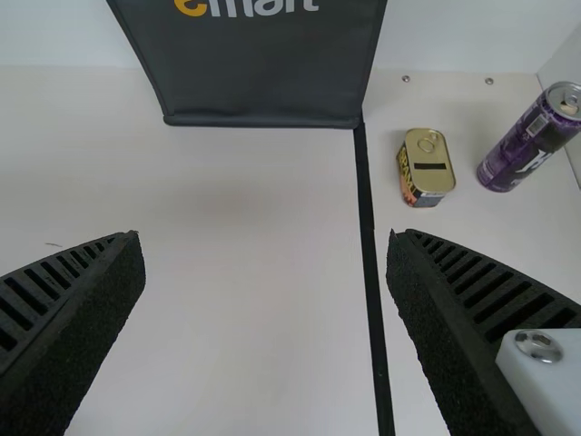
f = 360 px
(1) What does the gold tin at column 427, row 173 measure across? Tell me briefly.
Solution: Roughly 2.5 inches.
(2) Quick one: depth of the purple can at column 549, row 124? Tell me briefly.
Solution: About 14.9 inches from the camera.
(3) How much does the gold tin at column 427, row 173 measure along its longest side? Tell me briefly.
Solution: That's around 4.3 inches.
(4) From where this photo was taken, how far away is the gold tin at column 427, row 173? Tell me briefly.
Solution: Around 18.0 inches.
